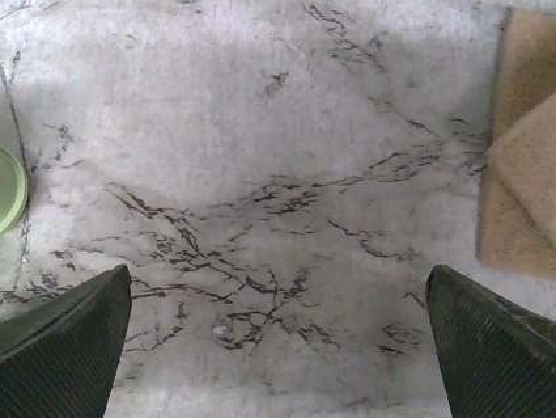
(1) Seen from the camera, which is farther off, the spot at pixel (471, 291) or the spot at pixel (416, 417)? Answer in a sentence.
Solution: Between the spot at pixel (416, 417) and the spot at pixel (471, 291), the one that lies farther from the camera is the spot at pixel (416, 417).
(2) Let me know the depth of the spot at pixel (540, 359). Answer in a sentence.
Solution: Along the camera's viewing axis, the spot at pixel (540, 359) is 8.2 cm out.
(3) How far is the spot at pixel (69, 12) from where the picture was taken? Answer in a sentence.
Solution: The spot at pixel (69, 12) appears at a camera distance of 20.5 cm.
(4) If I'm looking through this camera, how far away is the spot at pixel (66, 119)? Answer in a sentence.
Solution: In this image, the depth of the spot at pixel (66, 119) is roughly 19.4 cm.
